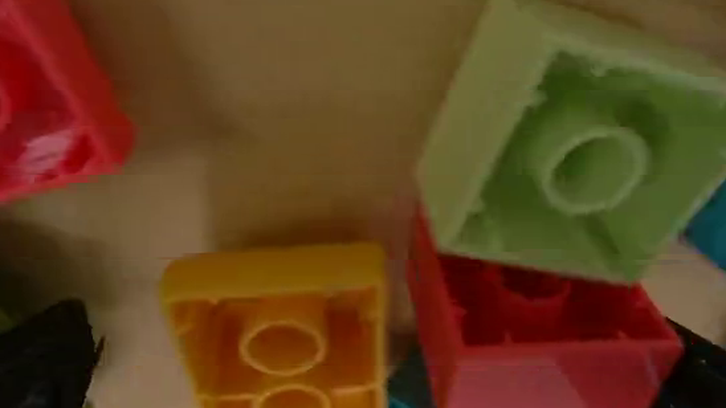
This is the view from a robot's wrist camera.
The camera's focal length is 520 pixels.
Measuring horizontal pixel position from the image's left edge, is the orange-yellow block at x=280, y=327 farther from that edge than the light green block at x=586, y=133?
no

Which way, leftward or rightward in the camera's view, must the orange-yellow block at x=280, y=327 be slid to knock into the light green block at x=586, y=133?
rightward

In top-left-origin pixel coordinates, would checking whether the y of the orange-yellow block at x=280, y=327 is below the y of the light green block at x=586, y=133 numerically return true?
no

